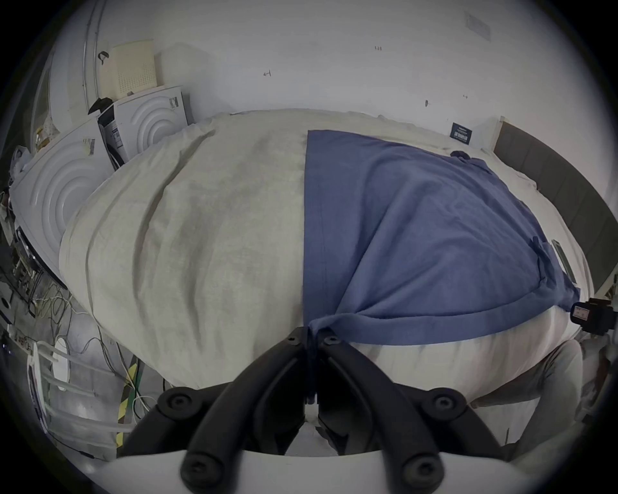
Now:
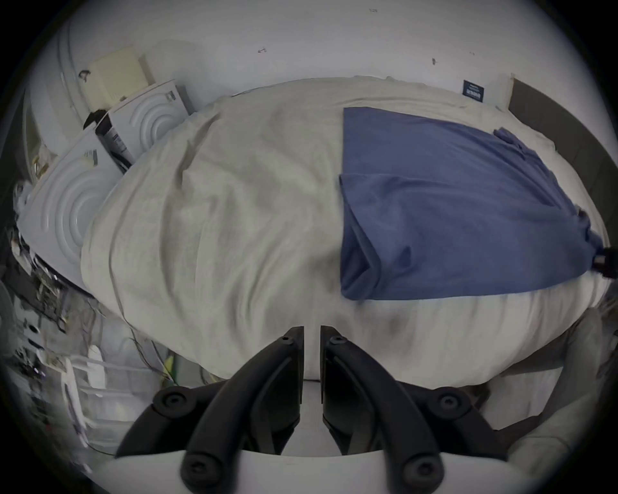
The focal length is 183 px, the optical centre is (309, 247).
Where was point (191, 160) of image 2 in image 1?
[178, 171]
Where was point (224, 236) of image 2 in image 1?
[192, 251]
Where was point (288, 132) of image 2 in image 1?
[271, 158]
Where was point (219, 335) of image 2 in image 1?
[175, 344]
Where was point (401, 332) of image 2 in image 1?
hidden
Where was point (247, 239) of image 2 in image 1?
[212, 257]
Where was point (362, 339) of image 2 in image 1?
hidden
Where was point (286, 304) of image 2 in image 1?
[239, 323]
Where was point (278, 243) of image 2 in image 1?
[240, 264]
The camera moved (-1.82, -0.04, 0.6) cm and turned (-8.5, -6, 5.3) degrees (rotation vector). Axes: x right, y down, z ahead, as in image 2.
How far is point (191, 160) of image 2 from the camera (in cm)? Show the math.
In image 1: (178, 171)
Lens distortion: too large to triangulate
Depth by eye ≈ 28.4 cm
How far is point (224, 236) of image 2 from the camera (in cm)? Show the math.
In image 1: (192, 251)
Lens distortion: too large to triangulate
Depth by eye ≈ 16.7 cm
